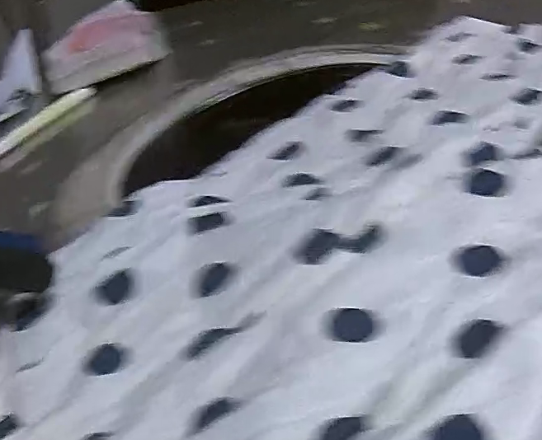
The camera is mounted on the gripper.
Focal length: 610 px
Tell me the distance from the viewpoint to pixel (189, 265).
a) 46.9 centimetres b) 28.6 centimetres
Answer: b) 28.6 centimetres
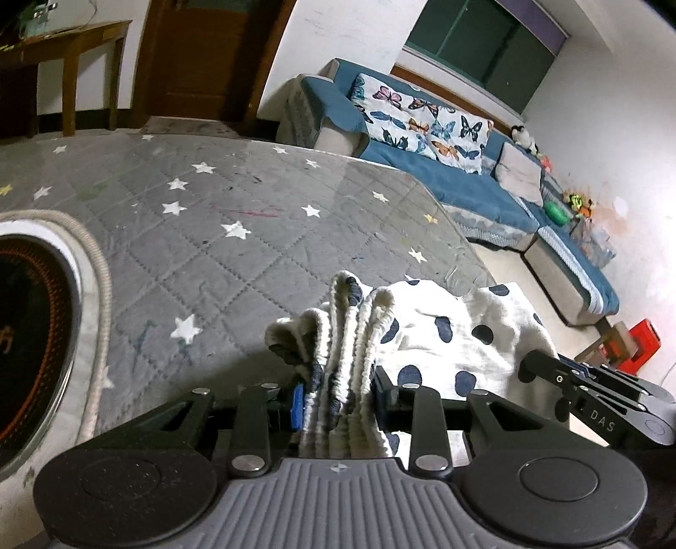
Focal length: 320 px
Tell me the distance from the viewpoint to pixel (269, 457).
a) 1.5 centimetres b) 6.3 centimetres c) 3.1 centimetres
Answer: b) 6.3 centimetres
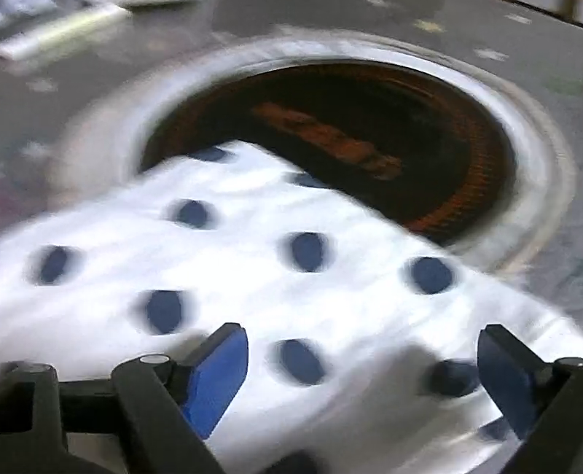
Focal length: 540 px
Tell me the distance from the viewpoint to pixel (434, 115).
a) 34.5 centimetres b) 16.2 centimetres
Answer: a) 34.5 centimetres
